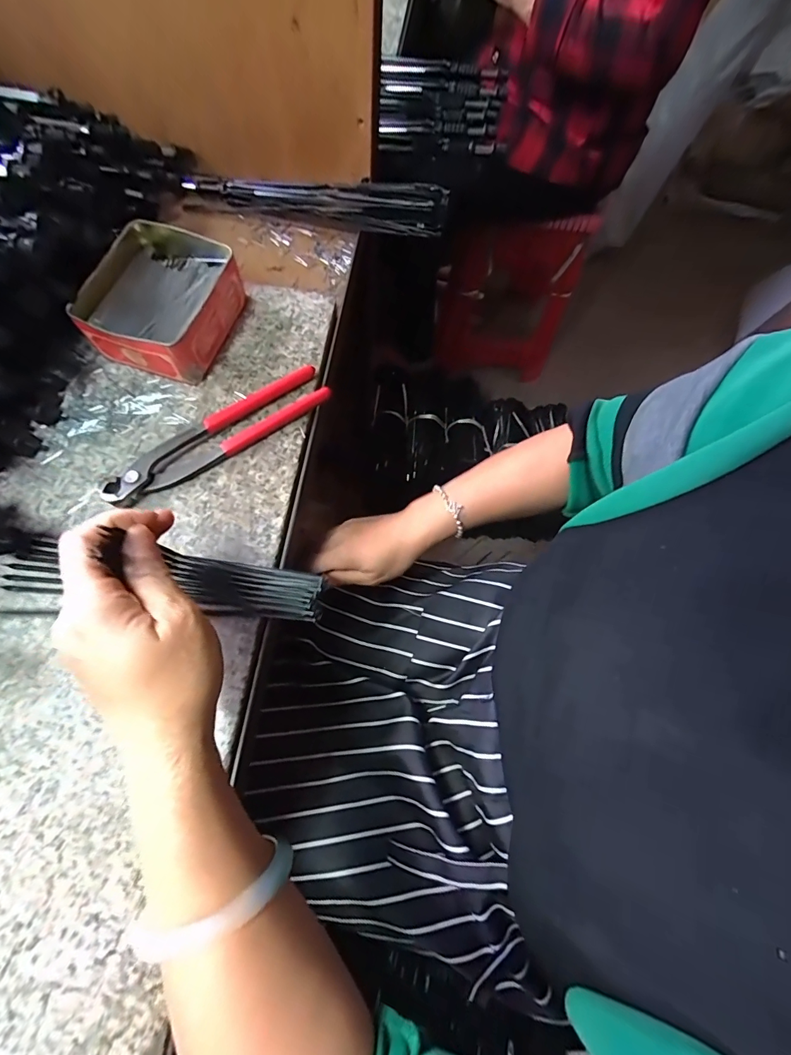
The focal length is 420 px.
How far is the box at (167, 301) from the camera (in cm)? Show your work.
Edge pixels: (199, 234), (123, 364)
Actual size across the line of sight: about 13.3 cm
Apparent size = sqrt((199 - 123)^2 + (364 - 234)^2) = 151 px
Distance = focal length * actual size / apparent size = 420 * 13.3 / 151 = 37.0 cm
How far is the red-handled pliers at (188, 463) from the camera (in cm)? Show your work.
Edge pixels: (99, 495), (314, 377)
Actual size across the line of sight: about 20.5 cm
Apparent size = sqrt((314 - 99)^2 + (495 - 377)^2) = 245 px
Distance = focal length * actual size / apparent size = 420 * 20.5 / 245 = 35.1 cm
